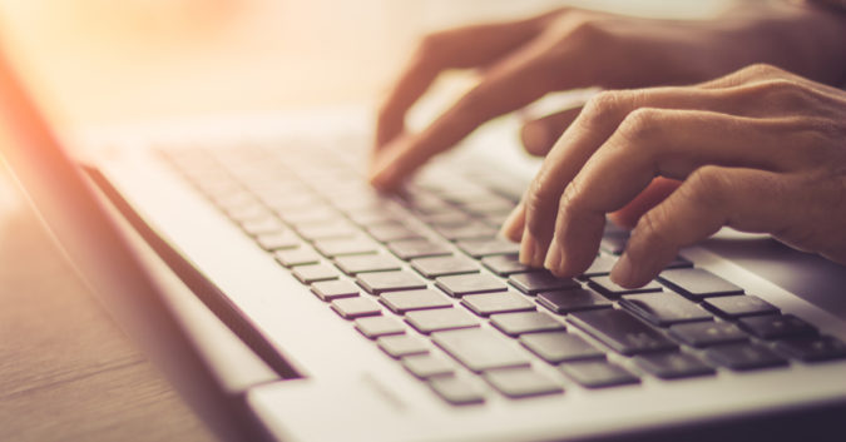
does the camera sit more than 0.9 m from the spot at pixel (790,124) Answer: No.
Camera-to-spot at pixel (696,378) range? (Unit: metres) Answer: 0.301 m.
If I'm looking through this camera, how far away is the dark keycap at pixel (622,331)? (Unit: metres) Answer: 0.322 m.
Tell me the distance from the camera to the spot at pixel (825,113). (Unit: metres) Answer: 0.376 m.
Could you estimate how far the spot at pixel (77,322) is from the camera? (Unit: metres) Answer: 0.392 m.
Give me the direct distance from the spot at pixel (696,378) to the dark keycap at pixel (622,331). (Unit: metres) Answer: 0.027 m.
